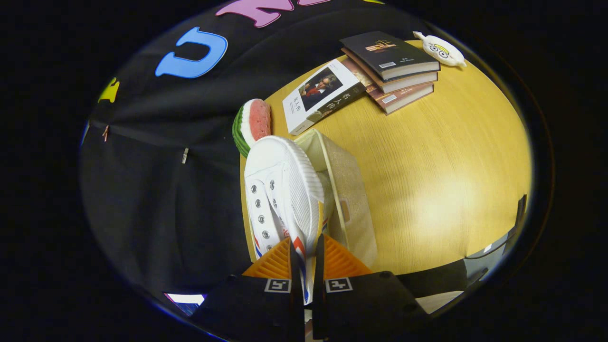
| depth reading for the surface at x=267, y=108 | 55 centimeters |
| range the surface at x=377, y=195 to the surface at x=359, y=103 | 28 centimeters |
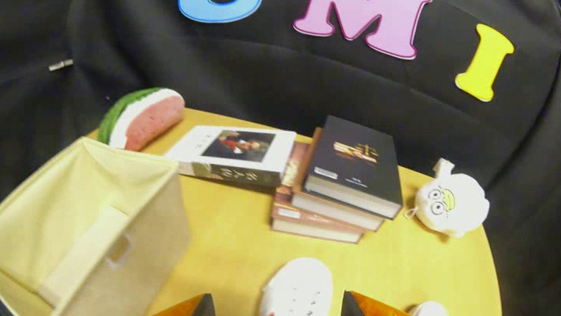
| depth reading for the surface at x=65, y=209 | 31 centimeters |
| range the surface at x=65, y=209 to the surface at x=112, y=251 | 23 centimeters |
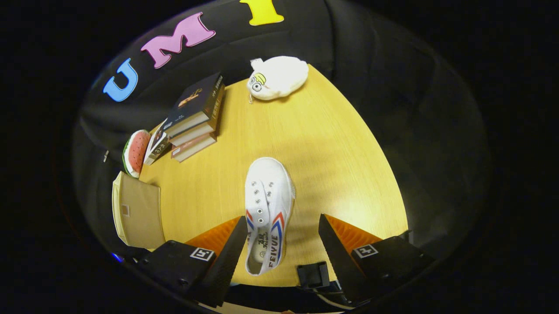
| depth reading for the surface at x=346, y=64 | 60 centimeters |
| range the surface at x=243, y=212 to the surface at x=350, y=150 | 27 centimeters |
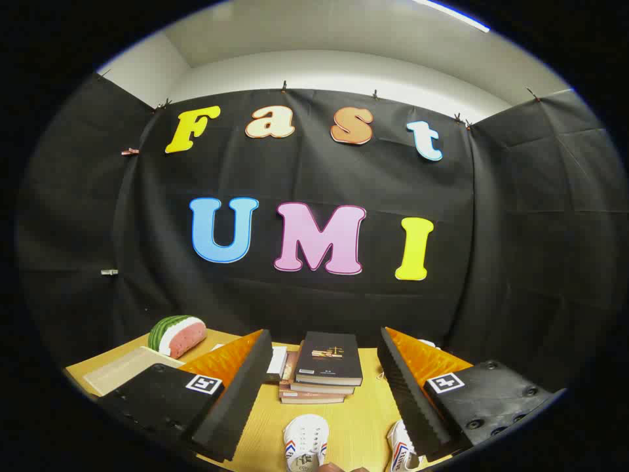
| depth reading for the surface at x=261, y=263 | 90 centimeters |
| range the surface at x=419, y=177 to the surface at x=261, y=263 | 87 centimeters |
